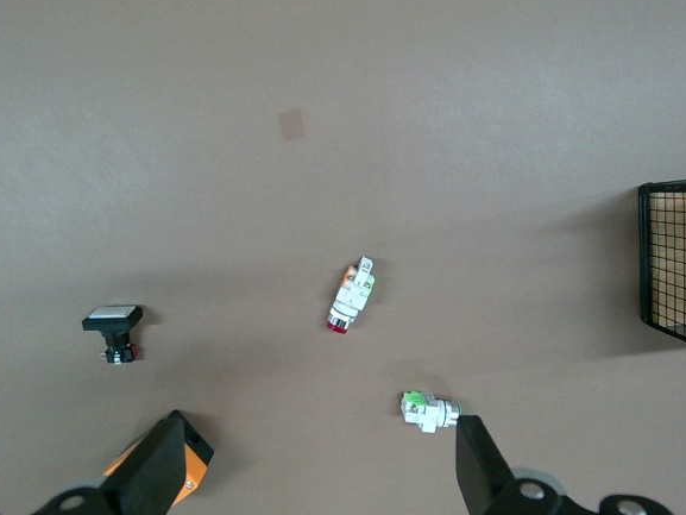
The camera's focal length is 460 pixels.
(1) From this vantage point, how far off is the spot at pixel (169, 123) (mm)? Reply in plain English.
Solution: From where the picture was taken, the spot at pixel (169, 123) is about 479 millimeters away.
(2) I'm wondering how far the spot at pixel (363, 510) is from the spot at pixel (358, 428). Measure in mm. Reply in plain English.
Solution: From the spot at pixel (358, 428) to the spot at pixel (363, 510) it is 106 millimeters.
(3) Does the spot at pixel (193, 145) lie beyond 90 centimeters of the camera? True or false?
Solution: false
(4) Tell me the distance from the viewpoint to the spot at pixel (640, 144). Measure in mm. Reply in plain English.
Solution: Relative to the camera, the spot at pixel (640, 144) sits at a depth of 482 millimeters.
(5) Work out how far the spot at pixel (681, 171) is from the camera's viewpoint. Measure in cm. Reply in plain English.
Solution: Seen from the camera, the spot at pixel (681, 171) lies at a depth of 48.6 centimeters.
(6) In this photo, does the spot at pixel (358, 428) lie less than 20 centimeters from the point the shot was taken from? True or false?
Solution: false
